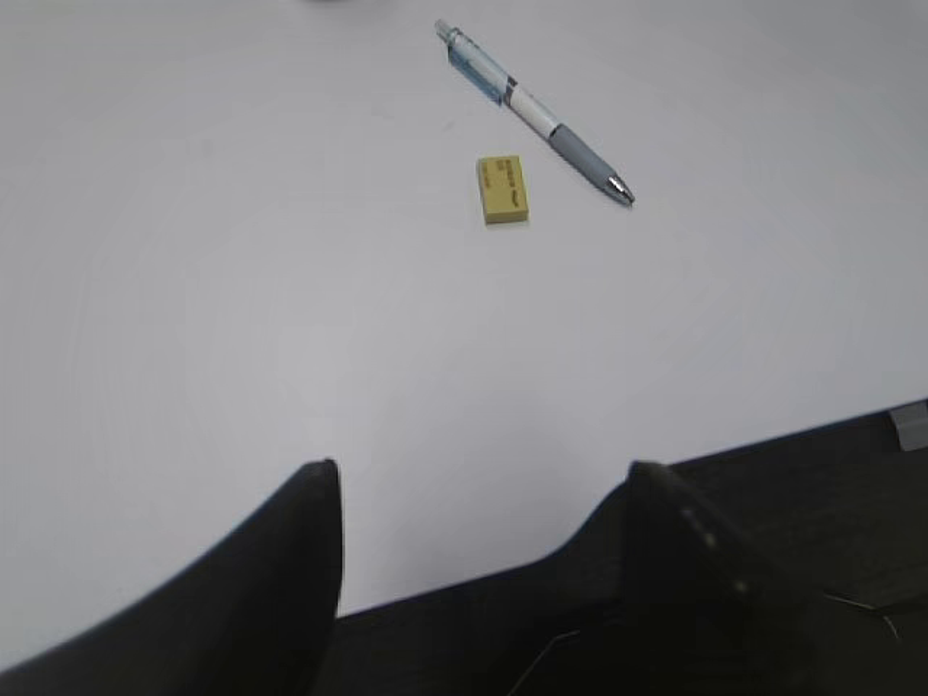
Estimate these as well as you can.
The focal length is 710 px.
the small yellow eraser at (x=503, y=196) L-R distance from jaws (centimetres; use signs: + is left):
-1.6
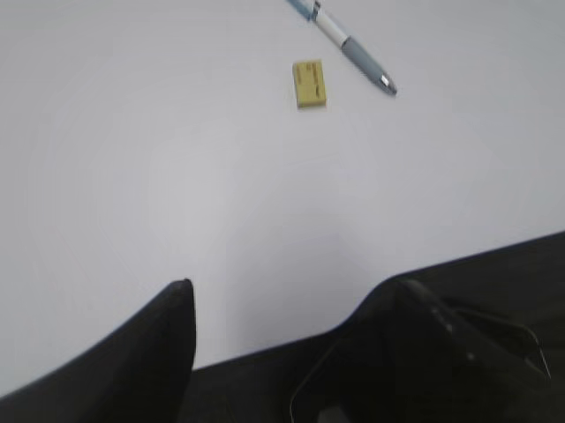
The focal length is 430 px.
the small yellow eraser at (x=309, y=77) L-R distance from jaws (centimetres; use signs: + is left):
-1.6
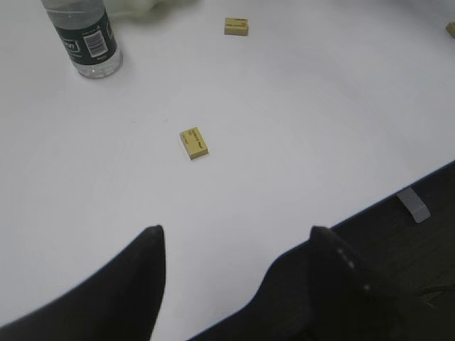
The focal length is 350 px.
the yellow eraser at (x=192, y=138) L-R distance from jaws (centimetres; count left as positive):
+4.3
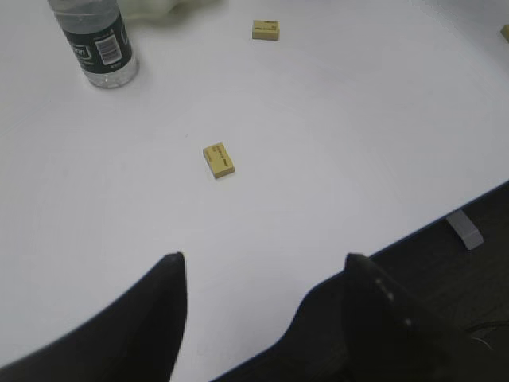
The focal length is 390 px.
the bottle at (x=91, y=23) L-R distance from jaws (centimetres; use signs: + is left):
+15.8
